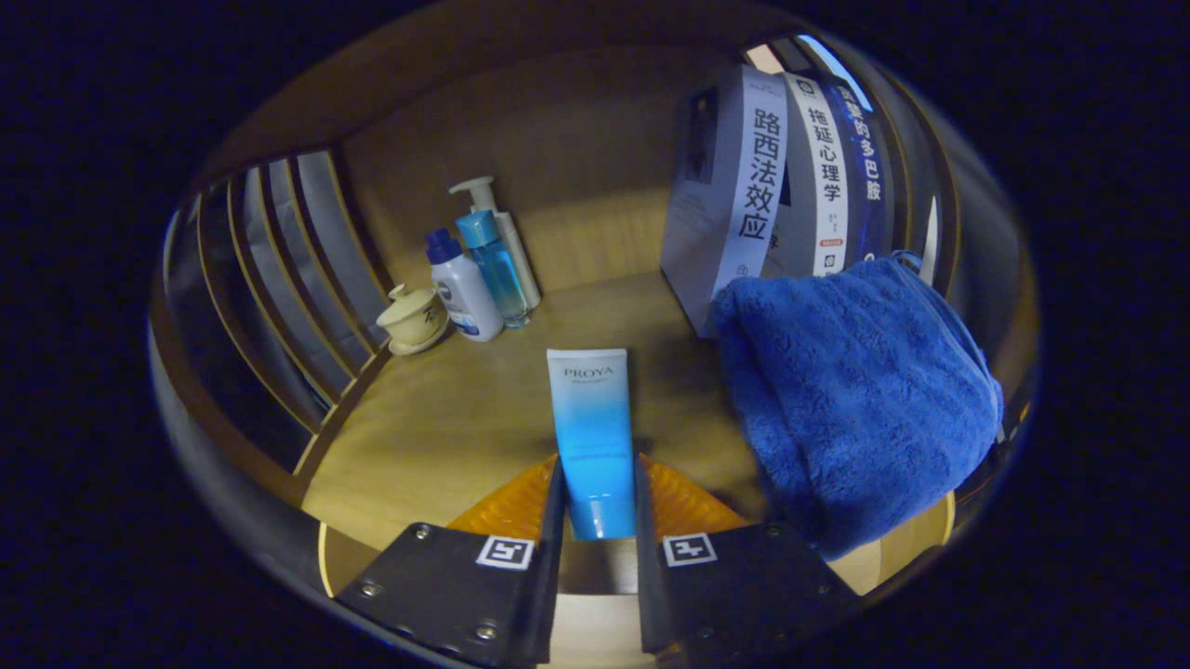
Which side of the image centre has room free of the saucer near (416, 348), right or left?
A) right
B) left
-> A
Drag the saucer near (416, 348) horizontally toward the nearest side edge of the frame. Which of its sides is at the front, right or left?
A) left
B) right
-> A
